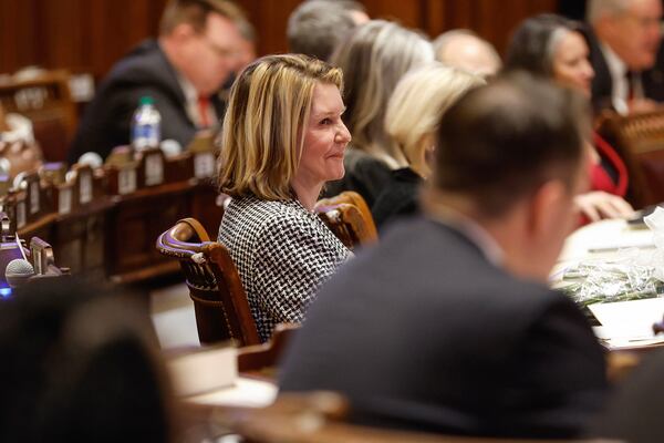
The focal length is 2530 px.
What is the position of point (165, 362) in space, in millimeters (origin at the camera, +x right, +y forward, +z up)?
(-164, 2486, -139)

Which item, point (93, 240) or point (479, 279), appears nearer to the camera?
point (479, 279)

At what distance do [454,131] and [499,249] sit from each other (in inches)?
6.6

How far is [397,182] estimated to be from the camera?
7.45m

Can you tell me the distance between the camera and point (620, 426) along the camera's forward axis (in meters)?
3.02

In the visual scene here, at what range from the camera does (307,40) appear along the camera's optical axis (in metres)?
10.7

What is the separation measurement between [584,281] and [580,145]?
256cm

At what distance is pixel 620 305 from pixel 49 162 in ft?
29.3

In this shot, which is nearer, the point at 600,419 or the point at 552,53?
the point at 600,419

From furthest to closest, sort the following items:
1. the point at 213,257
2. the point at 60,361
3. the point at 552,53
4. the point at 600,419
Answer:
1. the point at 552,53
2. the point at 213,257
3. the point at 600,419
4. the point at 60,361

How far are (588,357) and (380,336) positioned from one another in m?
0.28

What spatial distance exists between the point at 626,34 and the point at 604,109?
8.88 ft

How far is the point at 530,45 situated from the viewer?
1162 cm

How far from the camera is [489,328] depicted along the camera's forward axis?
3039 mm

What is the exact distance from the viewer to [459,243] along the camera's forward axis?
3.28m

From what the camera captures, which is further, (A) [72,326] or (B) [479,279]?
(B) [479,279]

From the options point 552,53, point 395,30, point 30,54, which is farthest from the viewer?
point 30,54

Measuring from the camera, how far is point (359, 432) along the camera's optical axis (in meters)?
2.80

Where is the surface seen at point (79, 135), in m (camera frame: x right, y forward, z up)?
(-1.30, 12.97, 0.44)

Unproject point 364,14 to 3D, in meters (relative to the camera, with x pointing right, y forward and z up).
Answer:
(0.14, 11.22, 0.91)

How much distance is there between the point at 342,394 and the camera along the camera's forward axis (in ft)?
10.5

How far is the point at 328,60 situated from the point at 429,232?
22.4 feet

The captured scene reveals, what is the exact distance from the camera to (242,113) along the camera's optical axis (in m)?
5.86
